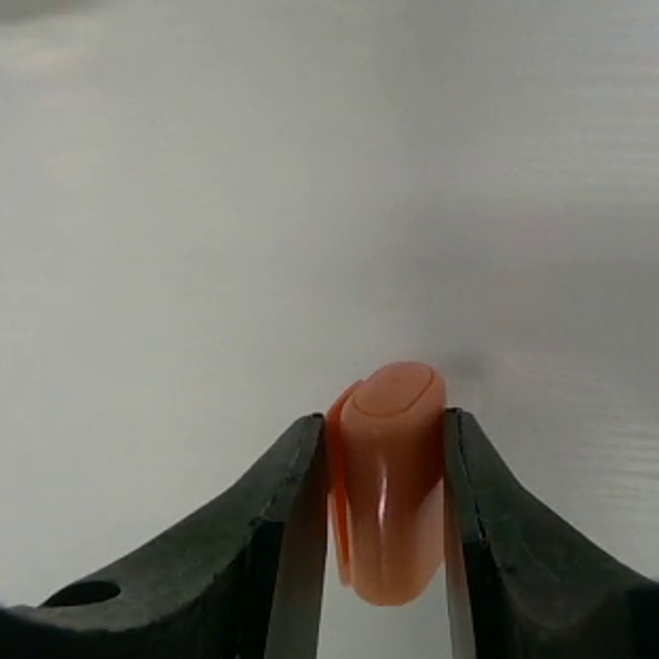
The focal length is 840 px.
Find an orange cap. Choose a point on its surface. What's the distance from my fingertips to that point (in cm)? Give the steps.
Where the fingertips would meet: at (386, 433), depth: about 14.9 cm
Orange cap: at (385, 425), depth: about 13.8 cm
Ahead = object depth - fingertip depth = 13.8 - 14.9 = -1.1 cm
Right of the fingertips: about 0.0 cm
Down from the fingertips: about -0.3 cm
Distance = sqrt(ahead^2 + right^2 + down^2) = sqrt((-1.1)^2 + 0.0^2 + (-0.3)^2) = 1.1 cm
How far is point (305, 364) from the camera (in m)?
0.208
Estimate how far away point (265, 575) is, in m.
0.086
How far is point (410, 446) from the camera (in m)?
0.138
